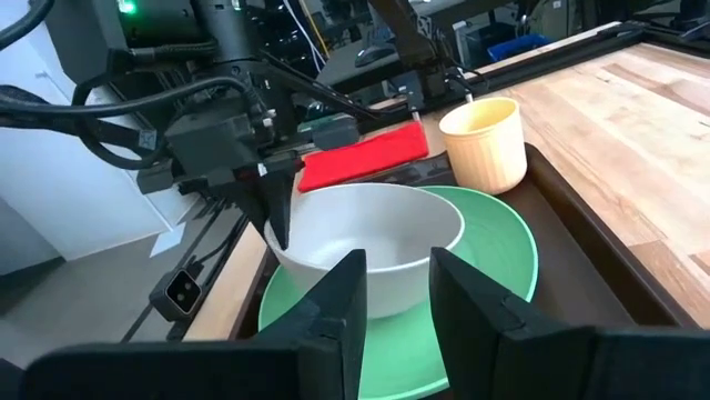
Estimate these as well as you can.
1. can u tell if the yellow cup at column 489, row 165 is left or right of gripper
right
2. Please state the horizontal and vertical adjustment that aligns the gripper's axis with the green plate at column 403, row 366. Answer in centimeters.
2.2 centimeters right, 16.0 centimeters down
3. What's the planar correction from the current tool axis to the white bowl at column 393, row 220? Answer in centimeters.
2.2 centimeters right, 9.6 centimeters down
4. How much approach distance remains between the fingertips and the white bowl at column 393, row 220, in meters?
about 0.249 meters
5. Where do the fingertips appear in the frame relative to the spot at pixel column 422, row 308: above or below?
above
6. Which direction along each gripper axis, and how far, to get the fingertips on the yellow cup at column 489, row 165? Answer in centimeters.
12.9 centimeters right, 4.5 centimeters down, 28.4 centimeters forward
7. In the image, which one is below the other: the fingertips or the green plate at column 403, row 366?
the green plate at column 403, row 366
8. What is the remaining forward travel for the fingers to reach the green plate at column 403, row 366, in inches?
about 4.6 inches
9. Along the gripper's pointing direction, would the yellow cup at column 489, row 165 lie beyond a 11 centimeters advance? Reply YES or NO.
YES
